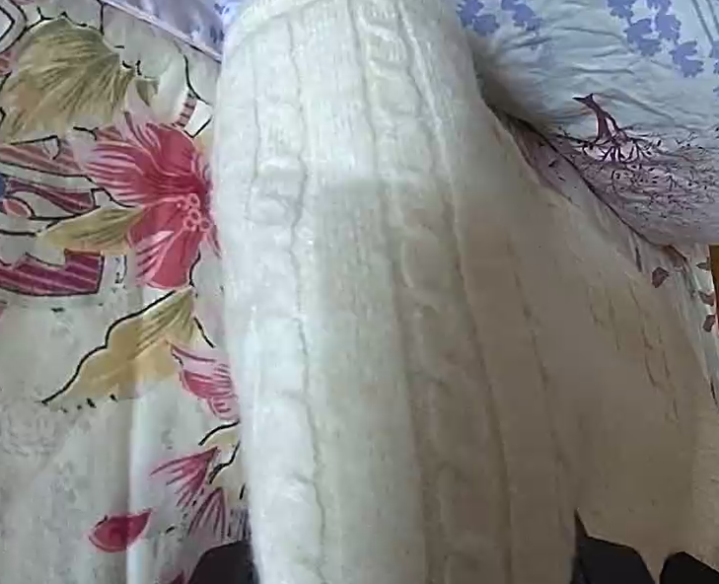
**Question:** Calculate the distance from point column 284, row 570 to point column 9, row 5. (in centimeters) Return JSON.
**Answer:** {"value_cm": 12.2}

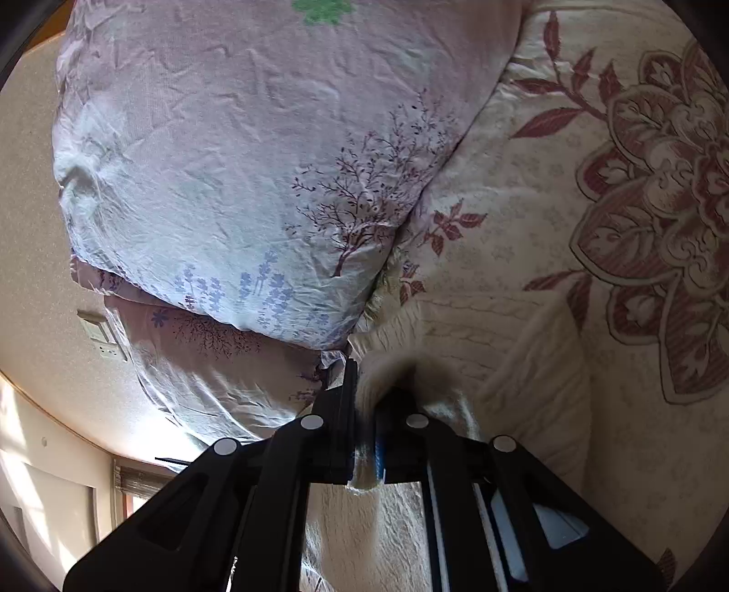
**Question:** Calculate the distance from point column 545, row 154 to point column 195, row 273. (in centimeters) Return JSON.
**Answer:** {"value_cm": 23.0}

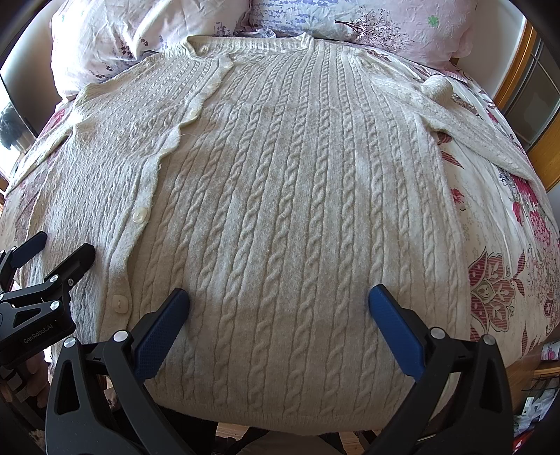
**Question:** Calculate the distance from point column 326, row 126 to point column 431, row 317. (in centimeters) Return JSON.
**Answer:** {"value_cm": 15.7}

